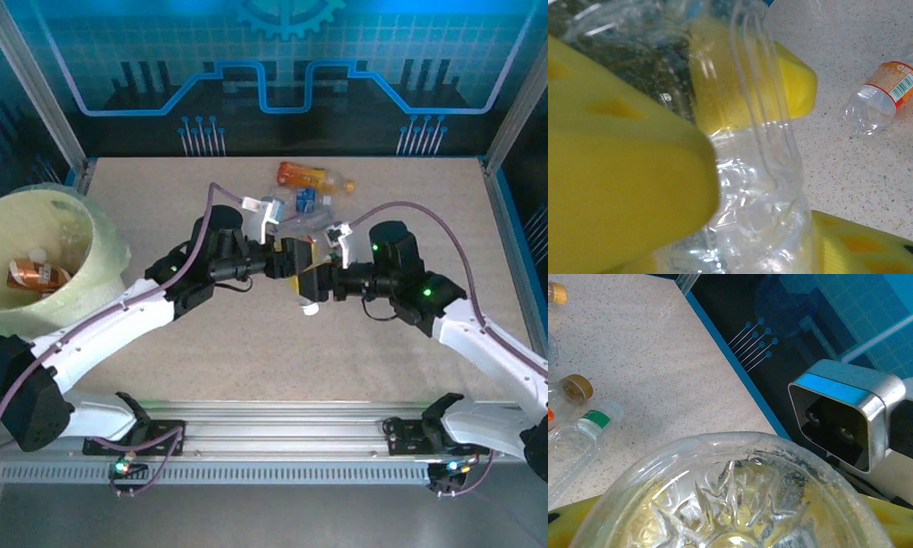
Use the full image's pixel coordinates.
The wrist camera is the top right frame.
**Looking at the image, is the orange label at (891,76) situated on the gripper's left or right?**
right

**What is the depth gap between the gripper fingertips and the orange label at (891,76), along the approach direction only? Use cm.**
approximately 20.4cm

